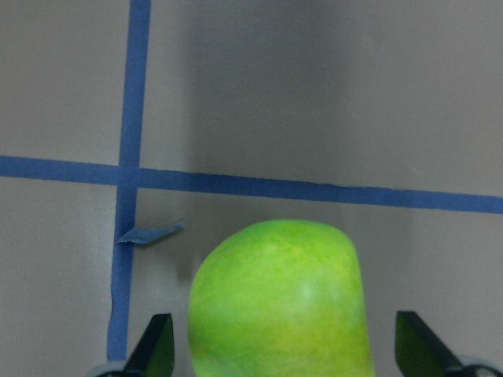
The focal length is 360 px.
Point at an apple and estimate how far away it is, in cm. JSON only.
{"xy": [280, 302], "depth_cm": 12.2}
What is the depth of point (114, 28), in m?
0.18
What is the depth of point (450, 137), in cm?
20.3
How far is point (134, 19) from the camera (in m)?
0.18
